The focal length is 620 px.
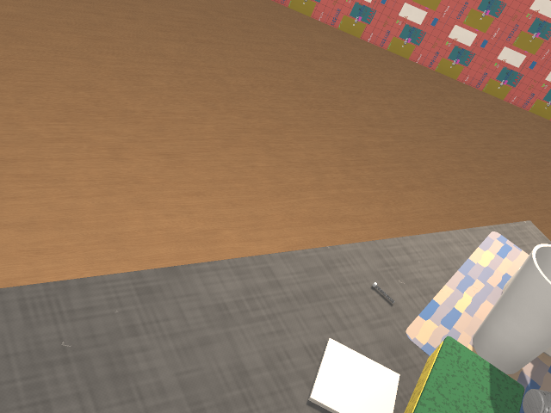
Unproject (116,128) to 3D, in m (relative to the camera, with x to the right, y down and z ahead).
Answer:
(-0.532, -0.261, 2.081)

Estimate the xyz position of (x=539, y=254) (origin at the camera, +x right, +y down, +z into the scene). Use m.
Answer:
(0.234, 0.042, 0.554)

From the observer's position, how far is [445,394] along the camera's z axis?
1.577ft

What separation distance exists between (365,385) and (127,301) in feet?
0.654

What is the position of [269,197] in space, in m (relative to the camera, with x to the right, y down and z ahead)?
(-0.022, -0.031, 2.106)

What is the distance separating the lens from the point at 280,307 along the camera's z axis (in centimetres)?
53.4

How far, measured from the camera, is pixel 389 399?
497 mm

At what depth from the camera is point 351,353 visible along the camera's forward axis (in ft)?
1.705

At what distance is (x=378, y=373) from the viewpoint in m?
0.513

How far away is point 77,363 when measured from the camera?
1.392 feet

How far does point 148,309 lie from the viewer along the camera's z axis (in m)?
0.481

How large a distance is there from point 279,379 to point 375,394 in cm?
8.1

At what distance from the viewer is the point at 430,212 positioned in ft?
7.922

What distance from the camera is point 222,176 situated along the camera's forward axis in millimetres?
2097
